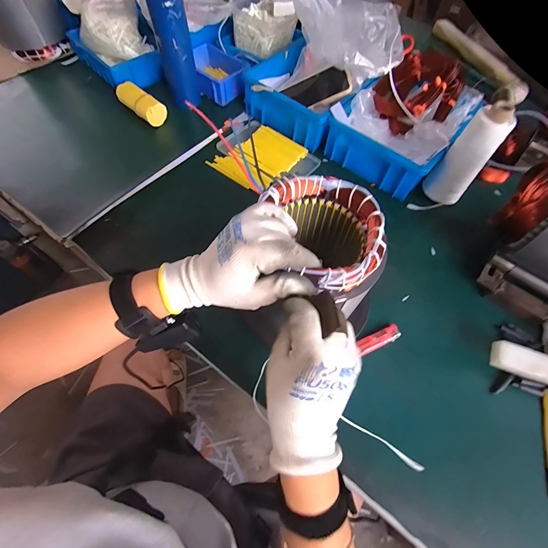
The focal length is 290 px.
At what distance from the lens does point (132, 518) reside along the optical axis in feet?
0.887

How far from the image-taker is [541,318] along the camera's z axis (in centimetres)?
43.0

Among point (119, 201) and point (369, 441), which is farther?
point (119, 201)

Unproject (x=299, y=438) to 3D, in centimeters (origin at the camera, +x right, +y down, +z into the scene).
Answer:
(2.0, 12.9, 22.9)

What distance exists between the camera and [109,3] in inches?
24.20

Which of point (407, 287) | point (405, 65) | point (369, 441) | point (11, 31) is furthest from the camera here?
point (11, 31)

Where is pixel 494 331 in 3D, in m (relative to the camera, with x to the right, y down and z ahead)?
(0.328, 0.085, 0.437)

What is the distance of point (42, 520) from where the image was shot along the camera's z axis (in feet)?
0.703

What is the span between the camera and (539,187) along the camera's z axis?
0.372 m

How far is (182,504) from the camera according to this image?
1.277 feet

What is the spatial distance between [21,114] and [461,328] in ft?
3.139

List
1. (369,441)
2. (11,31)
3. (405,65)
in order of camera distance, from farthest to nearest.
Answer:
(11,31) → (405,65) → (369,441)

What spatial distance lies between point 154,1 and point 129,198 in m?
0.325

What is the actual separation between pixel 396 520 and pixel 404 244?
1.289ft

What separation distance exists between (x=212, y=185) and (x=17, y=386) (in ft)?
1.401

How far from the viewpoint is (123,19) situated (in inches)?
25.06

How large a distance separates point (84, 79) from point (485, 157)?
2.774ft

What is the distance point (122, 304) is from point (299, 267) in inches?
6.90

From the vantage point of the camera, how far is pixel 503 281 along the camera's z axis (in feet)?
1.502

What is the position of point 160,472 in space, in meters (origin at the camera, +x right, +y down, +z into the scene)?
(-0.171, 0.300, 0.444)

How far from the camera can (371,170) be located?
21.87 inches

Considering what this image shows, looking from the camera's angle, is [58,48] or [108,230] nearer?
[108,230]
